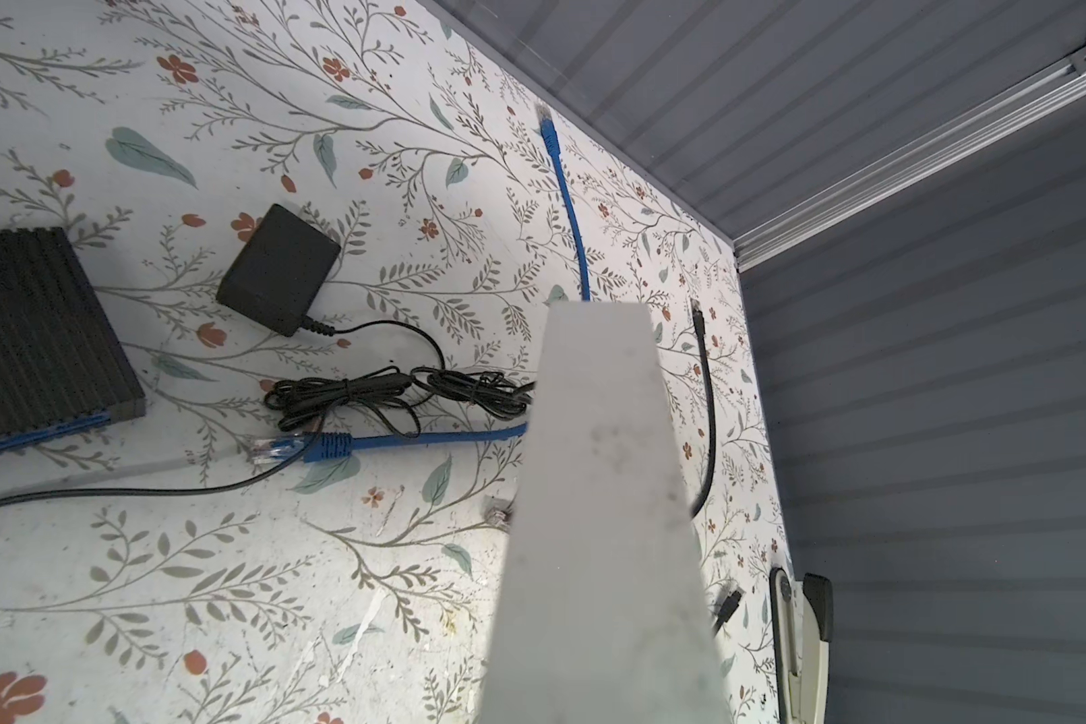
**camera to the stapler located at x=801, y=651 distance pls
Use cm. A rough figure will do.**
50 cm.

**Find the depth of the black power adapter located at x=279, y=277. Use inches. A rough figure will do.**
9 in.

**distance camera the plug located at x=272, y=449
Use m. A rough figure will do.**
0.21 m.

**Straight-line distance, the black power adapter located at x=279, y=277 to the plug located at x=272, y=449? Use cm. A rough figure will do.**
8 cm.

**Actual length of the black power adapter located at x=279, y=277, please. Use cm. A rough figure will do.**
5 cm.

